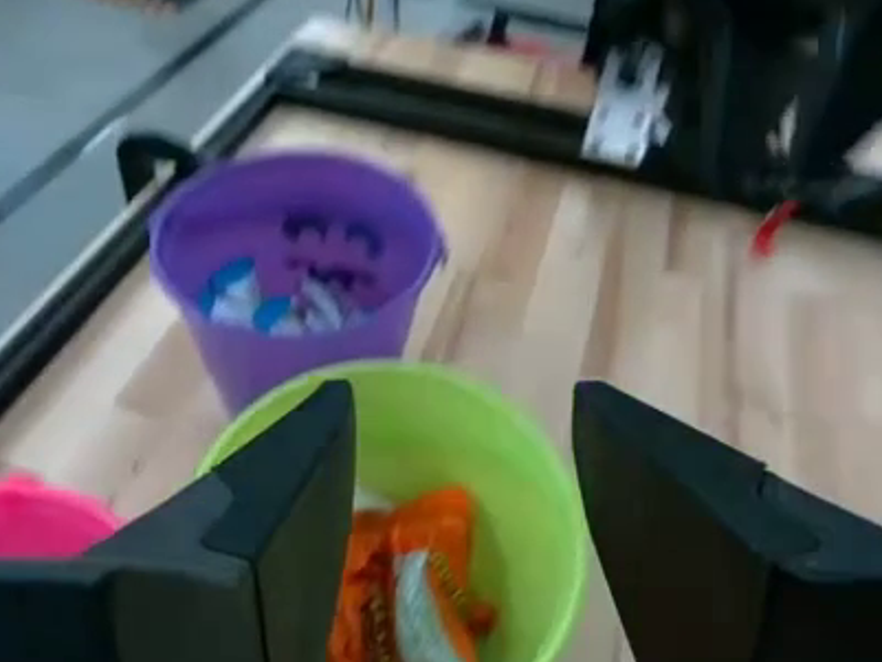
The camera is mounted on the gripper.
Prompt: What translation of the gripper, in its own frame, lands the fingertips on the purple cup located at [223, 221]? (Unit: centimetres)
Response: left 11.6 centimetres, down 5.2 centimetres, forward 31.0 centimetres

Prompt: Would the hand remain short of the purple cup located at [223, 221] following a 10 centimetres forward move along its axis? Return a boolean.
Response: true

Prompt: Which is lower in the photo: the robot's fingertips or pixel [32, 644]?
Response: pixel [32, 644]

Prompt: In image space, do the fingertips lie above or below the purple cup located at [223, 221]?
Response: below

